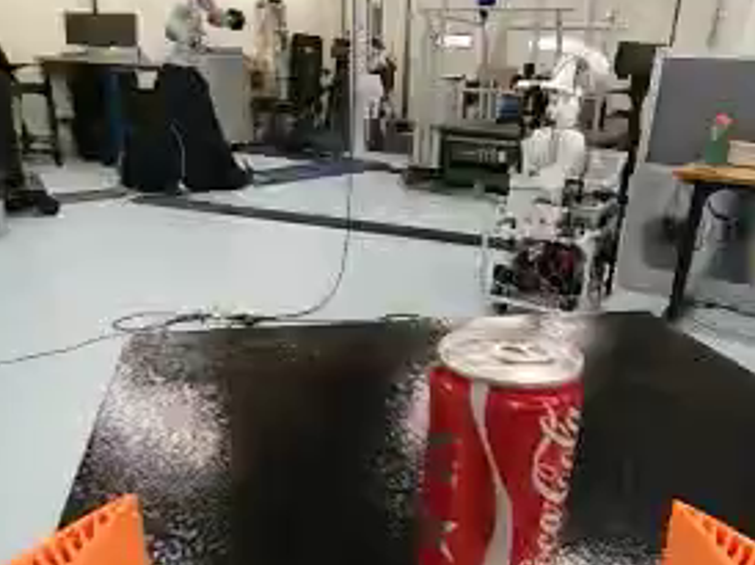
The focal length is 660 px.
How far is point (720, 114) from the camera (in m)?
3.066
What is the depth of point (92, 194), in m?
5.143
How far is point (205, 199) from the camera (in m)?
5.220
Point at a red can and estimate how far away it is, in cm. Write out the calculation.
Position in the image: (505, 387)
Edge pixels: (426, 461), (572, 473)
Size in the image = √((572 − 426)² + (473 − 461)²) = 146 px
Physical size ≈ 5.4 cm
Distance from the camera = focal length × physical size / size in the image = 660 × 5.4 / 146 = 24.4 cm
